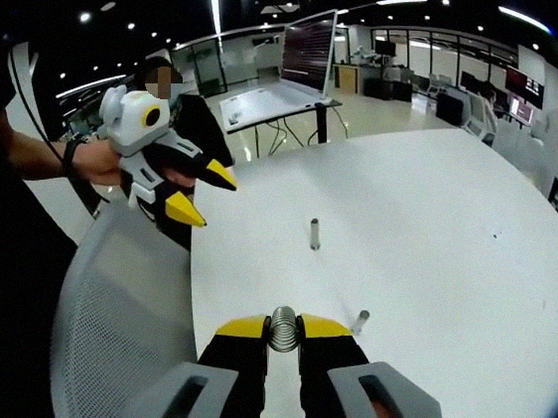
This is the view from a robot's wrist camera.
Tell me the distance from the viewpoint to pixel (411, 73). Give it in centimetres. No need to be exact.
361 centimetres.

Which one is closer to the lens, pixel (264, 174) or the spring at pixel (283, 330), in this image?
The spring at pixel (283, 330).

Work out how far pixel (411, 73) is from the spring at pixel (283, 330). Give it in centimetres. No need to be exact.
590 centimetres.

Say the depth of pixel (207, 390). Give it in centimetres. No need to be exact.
4 centimetres.

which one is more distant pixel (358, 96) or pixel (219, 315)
Pixel (358, 96).

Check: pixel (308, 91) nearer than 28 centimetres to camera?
No.

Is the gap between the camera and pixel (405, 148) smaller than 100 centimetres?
Yes.

